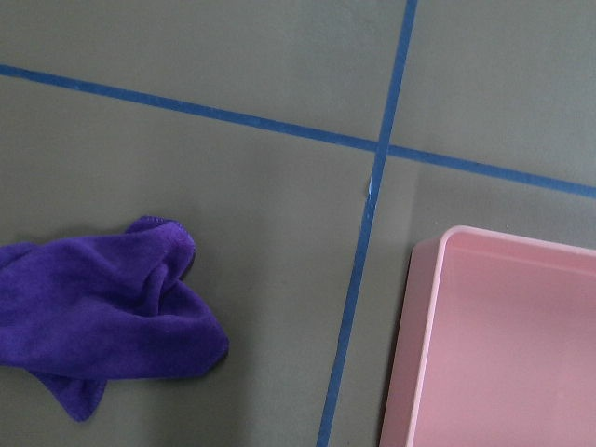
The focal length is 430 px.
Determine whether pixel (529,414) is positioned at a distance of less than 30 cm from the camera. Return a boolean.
false
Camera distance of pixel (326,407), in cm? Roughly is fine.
39 cm
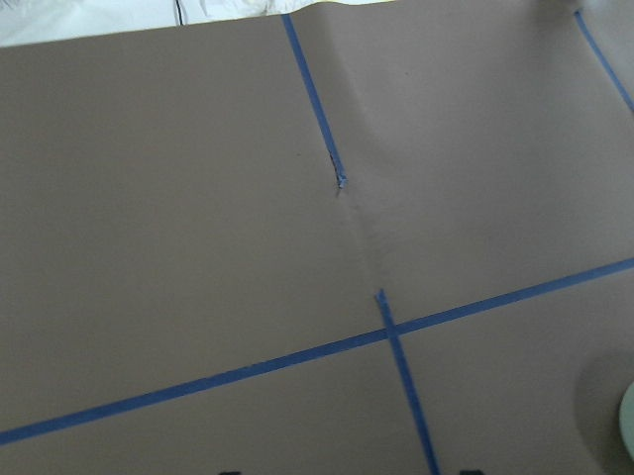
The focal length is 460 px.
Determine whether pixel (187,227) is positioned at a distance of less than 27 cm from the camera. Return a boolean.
false
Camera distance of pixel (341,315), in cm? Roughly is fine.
42 cm
